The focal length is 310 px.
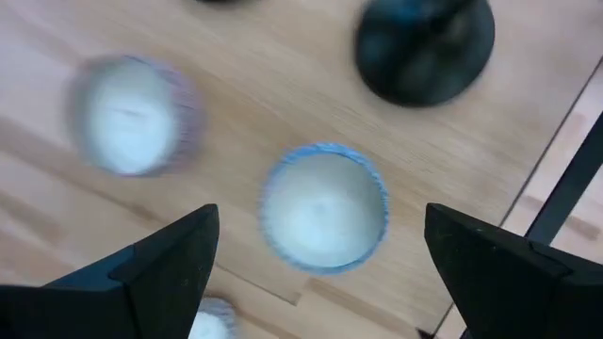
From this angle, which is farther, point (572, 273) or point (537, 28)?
point (537, 28)

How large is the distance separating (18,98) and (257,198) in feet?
1.156

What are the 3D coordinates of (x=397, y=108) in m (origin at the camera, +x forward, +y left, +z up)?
(0.162, -0.052, 0.032)

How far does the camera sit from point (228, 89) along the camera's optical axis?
0.559 ft

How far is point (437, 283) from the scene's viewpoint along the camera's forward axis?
0.566ft

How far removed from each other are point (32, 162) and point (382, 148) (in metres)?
0.402

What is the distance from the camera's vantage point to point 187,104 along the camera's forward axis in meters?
0.145

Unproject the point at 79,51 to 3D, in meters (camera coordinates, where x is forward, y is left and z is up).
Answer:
(0.176, 0.128, 0.068)

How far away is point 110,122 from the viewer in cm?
14.9

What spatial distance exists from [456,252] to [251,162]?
116 mm

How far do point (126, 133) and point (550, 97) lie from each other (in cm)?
21.2

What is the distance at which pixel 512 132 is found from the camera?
0.517 ft

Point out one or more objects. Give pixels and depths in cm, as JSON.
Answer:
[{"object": "blue cup", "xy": [324, 218], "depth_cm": 14.3}]

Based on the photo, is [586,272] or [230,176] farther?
[230,176]

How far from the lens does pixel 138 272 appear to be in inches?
2.43

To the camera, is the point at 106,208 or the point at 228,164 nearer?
the point at 228,164

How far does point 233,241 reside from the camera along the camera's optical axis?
339 mm

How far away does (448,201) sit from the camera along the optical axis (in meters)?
0.166
